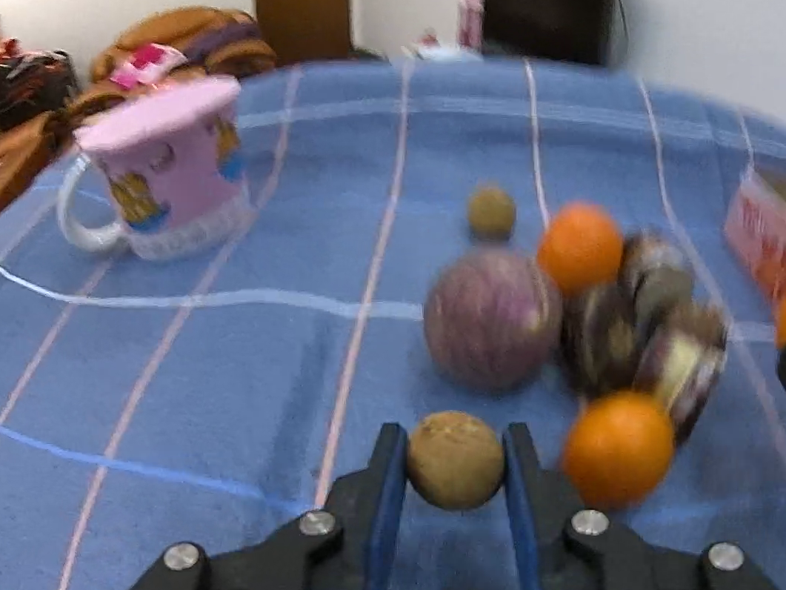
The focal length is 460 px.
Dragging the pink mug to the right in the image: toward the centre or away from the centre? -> toward the centre
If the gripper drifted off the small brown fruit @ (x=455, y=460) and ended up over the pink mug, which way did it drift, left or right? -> left
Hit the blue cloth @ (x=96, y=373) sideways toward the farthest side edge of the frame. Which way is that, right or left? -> right
